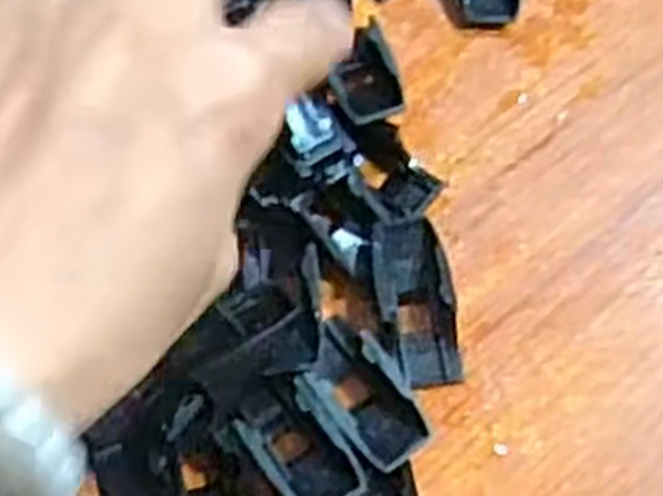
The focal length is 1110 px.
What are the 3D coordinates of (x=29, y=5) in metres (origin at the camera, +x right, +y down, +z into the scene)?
(-0.054, -0.044, 0.198)

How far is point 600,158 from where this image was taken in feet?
0.960

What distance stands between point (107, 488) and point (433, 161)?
0.380ft

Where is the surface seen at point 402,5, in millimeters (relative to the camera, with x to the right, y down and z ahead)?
(20, -70, 314)

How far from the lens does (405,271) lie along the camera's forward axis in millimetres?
275

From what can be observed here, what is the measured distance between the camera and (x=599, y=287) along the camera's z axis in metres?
0.279

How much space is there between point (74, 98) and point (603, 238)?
0.151 meters

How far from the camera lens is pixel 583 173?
0.291 meters

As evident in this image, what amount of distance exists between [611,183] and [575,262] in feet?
0.082

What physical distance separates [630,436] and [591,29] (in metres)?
0.116

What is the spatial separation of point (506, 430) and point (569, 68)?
104 millimetres

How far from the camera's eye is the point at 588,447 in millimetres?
264

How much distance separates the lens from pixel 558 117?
298 millimetres

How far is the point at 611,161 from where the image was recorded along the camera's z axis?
292 millimetres

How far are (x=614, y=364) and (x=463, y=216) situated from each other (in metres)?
0.053

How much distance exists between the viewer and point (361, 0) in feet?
1.028

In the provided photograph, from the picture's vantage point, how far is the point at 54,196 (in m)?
0.181

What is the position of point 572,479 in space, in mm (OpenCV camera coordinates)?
(56, 54, 261)
